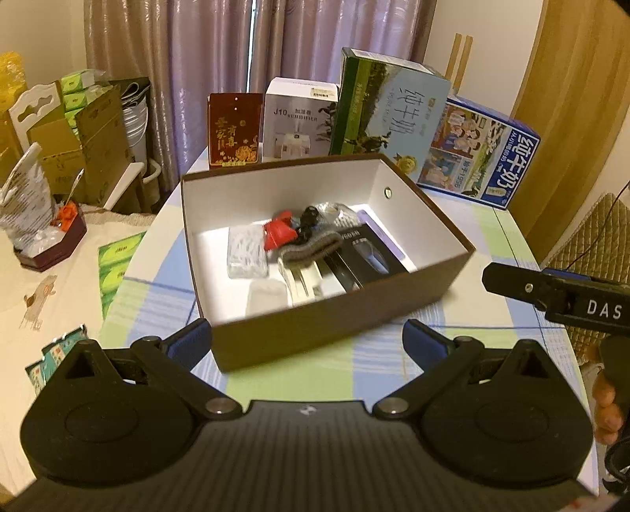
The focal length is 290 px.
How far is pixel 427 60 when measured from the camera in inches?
41.88

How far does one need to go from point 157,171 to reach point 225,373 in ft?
4.80

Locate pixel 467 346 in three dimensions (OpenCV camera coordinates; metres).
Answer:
(0.054, 0.033, 0.084)

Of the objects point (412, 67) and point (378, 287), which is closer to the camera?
point (378, 287)

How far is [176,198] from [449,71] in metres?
1.01

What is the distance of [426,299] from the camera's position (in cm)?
38.8

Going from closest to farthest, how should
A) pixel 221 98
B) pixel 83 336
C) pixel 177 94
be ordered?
pixel 221 98
pixel 83 336
pixel 177 94

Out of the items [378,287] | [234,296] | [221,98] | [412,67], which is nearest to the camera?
[378,287]

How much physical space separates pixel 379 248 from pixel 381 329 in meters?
0.12

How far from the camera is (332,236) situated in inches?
15.38

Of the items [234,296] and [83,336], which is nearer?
[234,296]

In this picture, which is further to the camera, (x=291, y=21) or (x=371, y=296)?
(x=291, y=21)

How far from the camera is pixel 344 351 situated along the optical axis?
1.167 feet

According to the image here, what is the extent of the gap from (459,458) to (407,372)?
0.34 m

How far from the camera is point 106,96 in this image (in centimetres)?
83.7

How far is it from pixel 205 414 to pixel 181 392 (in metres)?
0.01

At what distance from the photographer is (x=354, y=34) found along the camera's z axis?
3.480 ft

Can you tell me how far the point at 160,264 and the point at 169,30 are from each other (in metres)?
1.34

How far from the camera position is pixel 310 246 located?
390mm

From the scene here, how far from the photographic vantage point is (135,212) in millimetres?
1307

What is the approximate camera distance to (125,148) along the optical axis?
110.8 centimetres

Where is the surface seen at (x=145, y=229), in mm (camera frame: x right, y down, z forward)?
(-501, -63, 807)

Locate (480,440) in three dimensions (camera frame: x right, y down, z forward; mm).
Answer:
(35, 38, 42)
